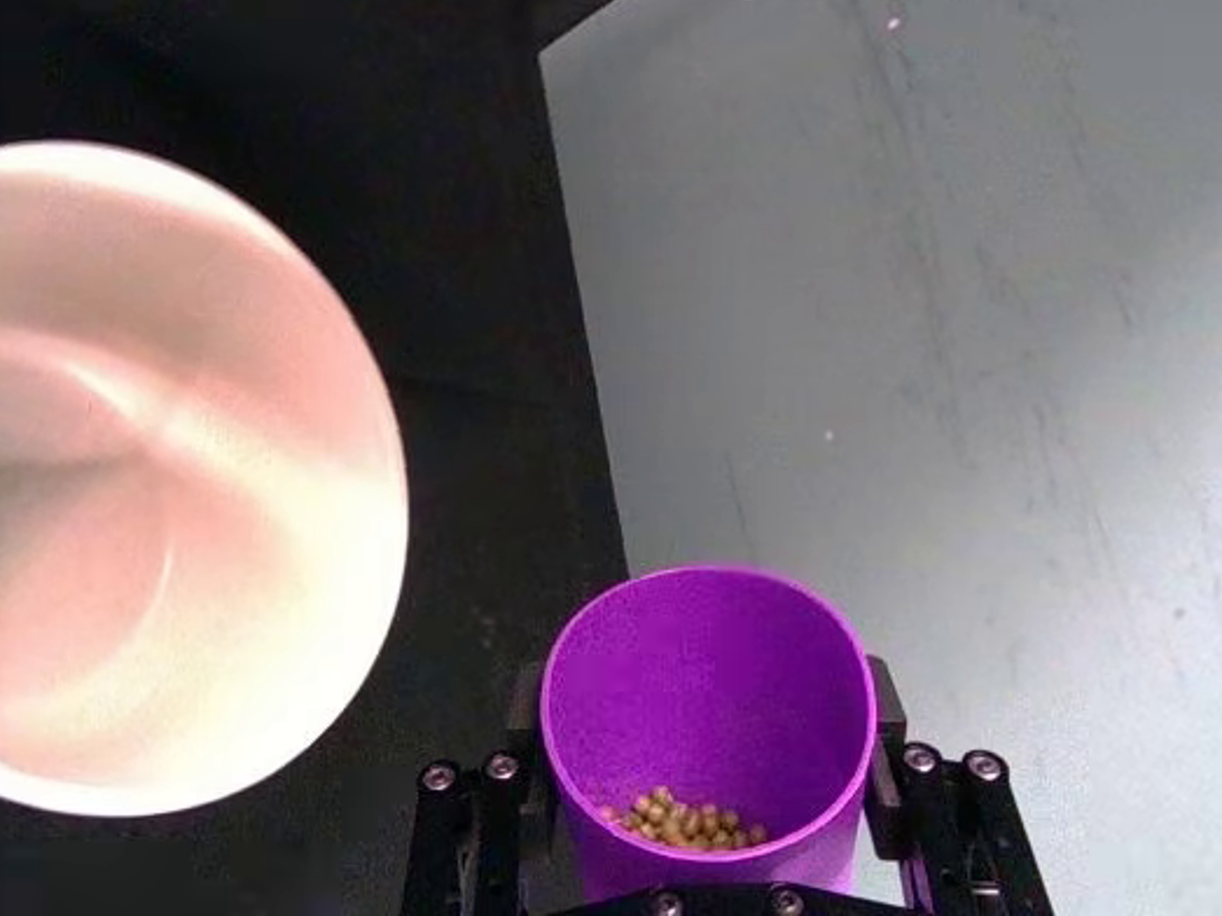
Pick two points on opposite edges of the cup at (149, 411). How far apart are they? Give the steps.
Actual size ≈ 13.1 cm
Edges: (149, 157), (149, 812)
Size in pixels = 812 - 157 = 655 px
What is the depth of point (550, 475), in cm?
44.6
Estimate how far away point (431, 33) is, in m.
0.468
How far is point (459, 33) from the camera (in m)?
0.490
